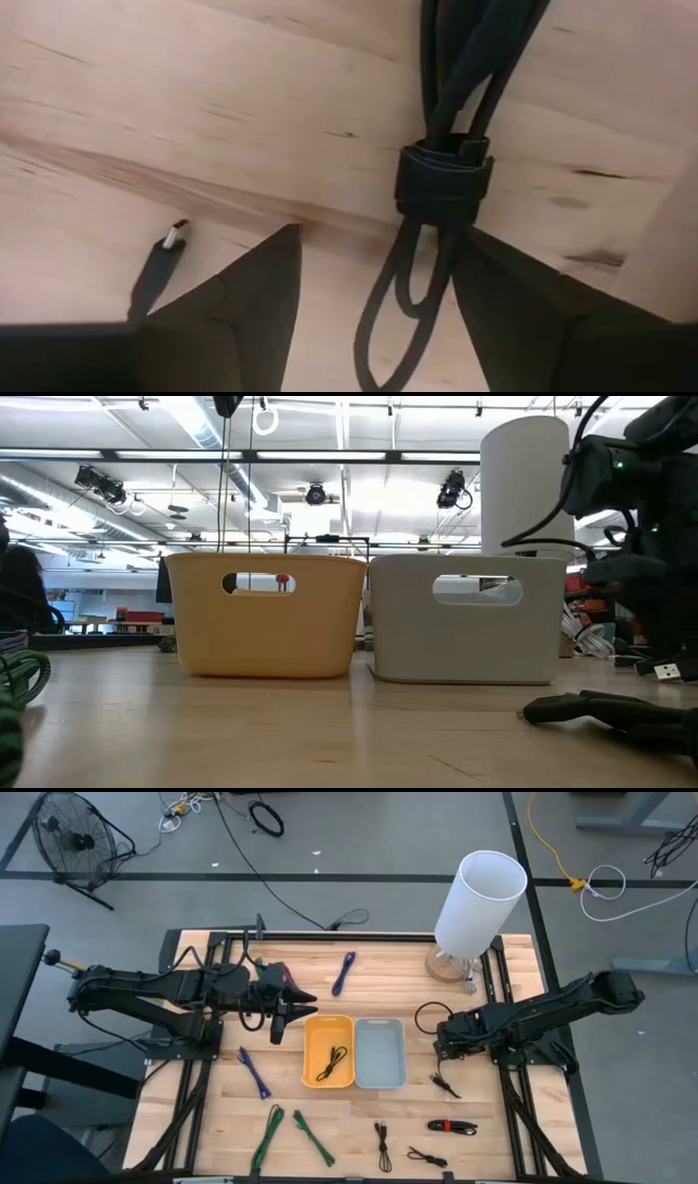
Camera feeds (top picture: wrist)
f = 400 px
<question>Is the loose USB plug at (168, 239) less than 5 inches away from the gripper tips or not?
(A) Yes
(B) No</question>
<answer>A</answer>
